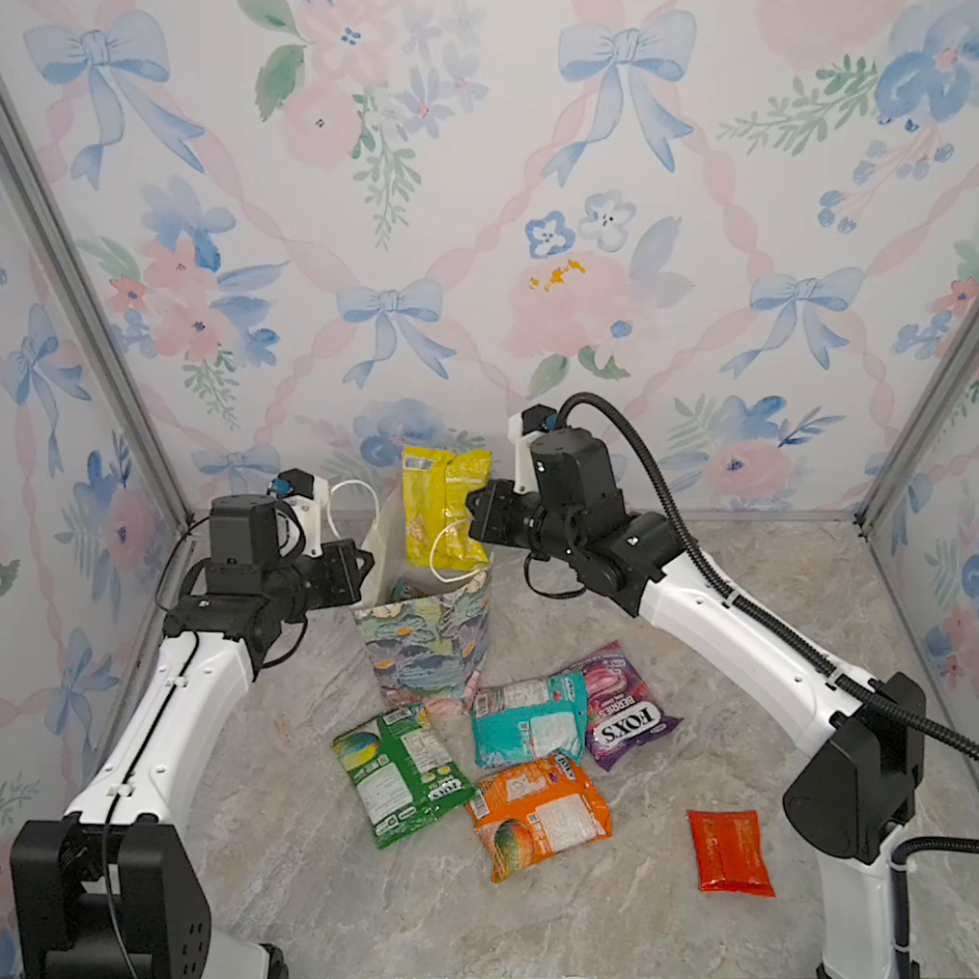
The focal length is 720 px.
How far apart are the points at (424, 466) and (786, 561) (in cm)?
66.2
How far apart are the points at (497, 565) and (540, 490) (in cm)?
51.1
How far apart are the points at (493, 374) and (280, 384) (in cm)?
31.9
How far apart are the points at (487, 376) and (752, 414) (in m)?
0.419
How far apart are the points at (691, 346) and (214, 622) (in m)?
0.782
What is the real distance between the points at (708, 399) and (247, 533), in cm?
76.8
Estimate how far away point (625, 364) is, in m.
1.052
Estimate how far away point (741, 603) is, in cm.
55.9
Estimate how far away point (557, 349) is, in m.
1.041
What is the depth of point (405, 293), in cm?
97.4
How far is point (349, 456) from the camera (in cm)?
117.6
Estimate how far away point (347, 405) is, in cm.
110.5
